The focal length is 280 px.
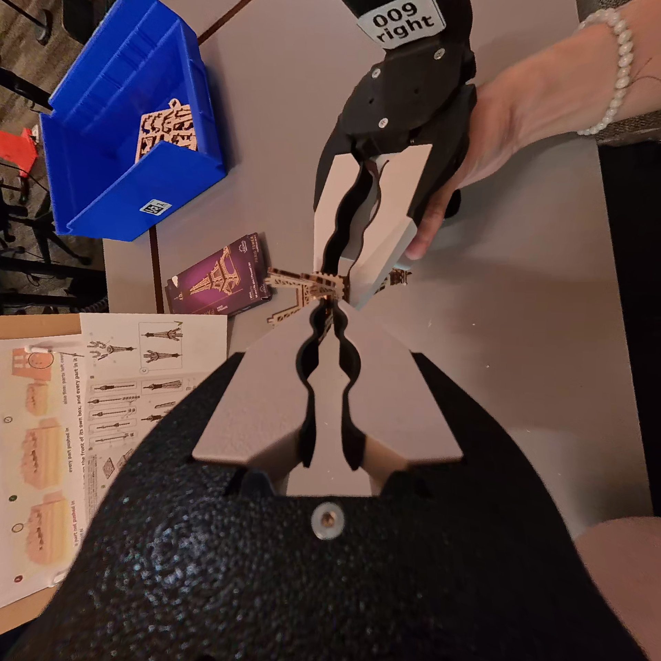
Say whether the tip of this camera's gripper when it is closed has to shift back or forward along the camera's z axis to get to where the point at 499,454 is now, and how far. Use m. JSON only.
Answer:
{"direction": "back", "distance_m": 0.087}

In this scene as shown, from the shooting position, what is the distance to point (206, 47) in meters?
0.426

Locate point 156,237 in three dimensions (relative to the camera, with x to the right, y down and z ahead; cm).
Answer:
(-30.8, -16.4, 49.0)

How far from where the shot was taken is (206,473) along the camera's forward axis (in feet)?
0.201

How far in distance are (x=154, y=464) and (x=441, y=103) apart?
0.196m

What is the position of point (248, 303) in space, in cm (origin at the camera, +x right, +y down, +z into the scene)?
(-11.1, -3.6, 37.5)

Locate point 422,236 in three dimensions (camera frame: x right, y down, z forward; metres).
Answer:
(0.058, -0.059, 0.176)

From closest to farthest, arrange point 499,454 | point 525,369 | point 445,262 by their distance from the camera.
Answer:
point 499,454
point 525,369
point 445,262

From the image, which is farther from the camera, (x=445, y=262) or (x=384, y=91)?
(x=445, y=262)

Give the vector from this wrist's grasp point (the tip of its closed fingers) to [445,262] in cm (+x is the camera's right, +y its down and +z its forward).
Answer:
(11.6, -5.4, 12.6)

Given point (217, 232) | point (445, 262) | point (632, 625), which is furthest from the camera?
point (217, 232)

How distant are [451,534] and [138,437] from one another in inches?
16.76

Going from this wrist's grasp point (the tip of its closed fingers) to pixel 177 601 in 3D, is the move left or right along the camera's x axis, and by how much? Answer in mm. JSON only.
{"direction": "left", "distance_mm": 23}

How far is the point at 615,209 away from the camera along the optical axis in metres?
0.274

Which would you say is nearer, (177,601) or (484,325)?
(177,601)

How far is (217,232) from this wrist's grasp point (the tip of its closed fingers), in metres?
0.347

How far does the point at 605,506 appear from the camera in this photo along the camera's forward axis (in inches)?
8.94

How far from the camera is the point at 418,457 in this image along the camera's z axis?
6.4 cm

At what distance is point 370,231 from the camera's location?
0.519ft

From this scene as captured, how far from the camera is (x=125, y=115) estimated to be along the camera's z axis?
478 millimetres

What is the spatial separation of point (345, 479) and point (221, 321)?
0.268 m

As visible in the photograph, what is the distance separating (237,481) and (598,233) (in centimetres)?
31.1

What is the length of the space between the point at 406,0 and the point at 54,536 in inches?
22.45

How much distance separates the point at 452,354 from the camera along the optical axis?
0.278 m

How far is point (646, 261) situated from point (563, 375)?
13.7 cm

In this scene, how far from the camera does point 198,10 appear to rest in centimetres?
43.3
